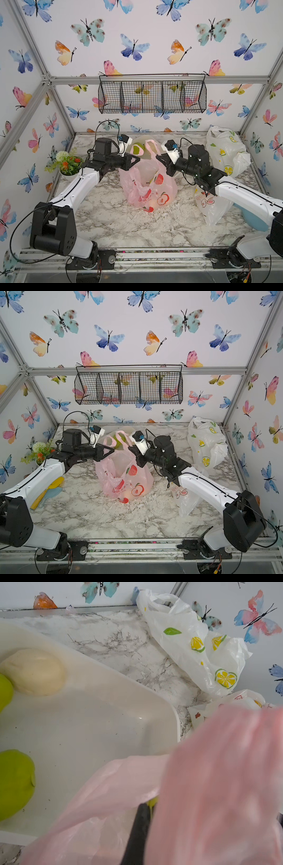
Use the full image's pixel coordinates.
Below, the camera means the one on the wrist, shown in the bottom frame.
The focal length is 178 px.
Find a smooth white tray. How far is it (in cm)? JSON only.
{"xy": [164, 717], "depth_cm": 36.8}
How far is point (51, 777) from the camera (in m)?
0.26
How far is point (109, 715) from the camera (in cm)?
36.0
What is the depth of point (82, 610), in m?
0.48
